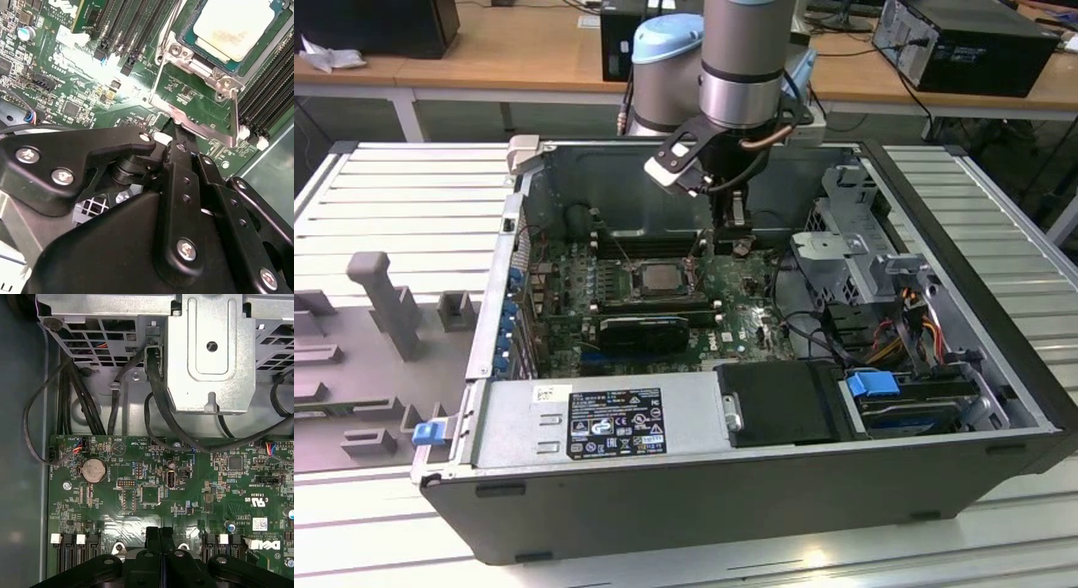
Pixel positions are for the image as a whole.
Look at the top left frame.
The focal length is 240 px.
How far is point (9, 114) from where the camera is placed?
228 mm

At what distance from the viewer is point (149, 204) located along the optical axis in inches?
3.24

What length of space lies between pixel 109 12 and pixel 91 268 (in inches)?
6.28

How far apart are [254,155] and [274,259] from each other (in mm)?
141

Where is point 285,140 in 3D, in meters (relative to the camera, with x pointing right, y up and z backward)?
(0.116, 0.006, -0.195)

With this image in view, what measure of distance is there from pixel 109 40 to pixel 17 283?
0.681ft

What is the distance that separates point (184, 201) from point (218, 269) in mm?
23

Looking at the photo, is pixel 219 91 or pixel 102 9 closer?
pixel 102 9

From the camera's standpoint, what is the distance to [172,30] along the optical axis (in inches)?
6.54

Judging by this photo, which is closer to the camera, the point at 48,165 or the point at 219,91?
the point at 48,165

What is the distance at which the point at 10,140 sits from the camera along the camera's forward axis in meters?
0.073

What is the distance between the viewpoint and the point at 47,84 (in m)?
0.197

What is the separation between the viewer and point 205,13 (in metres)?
0.155

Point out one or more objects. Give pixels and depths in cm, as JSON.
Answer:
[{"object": "cpu cover", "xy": [235, 112], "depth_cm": 18.9}]

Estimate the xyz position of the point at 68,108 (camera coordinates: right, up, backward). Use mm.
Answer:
(-66, 33, -208)

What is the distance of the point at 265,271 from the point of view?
66mm

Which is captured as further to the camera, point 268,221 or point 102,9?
point 102,9

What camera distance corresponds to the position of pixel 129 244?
0.211 ft
